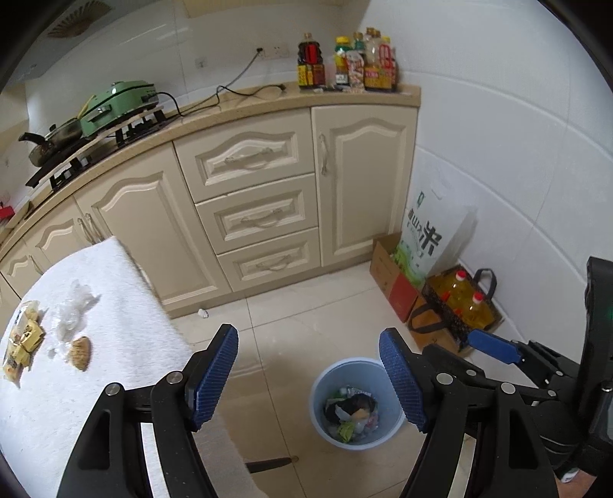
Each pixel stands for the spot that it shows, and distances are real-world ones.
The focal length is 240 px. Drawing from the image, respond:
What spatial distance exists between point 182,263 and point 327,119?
67.1cm

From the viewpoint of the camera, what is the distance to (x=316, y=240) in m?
0.931

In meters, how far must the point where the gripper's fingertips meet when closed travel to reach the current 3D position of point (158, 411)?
0.089

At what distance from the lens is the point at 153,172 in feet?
1.814

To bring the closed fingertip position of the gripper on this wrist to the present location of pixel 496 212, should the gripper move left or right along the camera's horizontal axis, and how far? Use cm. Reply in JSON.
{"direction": "right", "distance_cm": 52.4}

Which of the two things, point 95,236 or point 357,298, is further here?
point 357,298

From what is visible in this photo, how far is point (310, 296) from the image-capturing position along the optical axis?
1.036 metres

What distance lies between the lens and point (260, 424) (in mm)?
681

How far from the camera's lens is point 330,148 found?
2.236 ft

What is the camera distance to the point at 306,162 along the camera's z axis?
69.6 centimetres

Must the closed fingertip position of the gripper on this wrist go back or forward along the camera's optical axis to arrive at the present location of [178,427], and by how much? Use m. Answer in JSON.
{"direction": "back", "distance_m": 0.082}

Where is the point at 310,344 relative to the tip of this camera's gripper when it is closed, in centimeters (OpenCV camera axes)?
(1.9, 24.4, 75.5)

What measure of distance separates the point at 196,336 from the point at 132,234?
0.491m

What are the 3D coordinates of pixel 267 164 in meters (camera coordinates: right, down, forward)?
(-0.108, -0.302, 0.662)

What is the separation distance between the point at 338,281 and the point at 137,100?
105.9 cm

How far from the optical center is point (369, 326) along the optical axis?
91.8 centimetres

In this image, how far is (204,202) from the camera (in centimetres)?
67.7

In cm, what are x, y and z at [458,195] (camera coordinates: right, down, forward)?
(47.8, -23.0, 63.9)

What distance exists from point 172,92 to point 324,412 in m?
1.394

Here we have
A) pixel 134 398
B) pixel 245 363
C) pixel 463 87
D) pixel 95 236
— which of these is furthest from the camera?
pixel 245 363

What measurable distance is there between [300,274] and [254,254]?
24.8 cm

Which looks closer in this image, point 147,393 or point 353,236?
point 147,393

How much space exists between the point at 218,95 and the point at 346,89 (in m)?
0.560

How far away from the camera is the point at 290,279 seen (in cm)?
105.0

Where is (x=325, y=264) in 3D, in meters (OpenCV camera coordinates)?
(0.084, -0.016, 1.037)

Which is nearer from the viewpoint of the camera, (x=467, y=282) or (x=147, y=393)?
(x=147, y=393)

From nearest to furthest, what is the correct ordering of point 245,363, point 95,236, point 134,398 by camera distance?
point 134,398, point 95,236, point 245,363
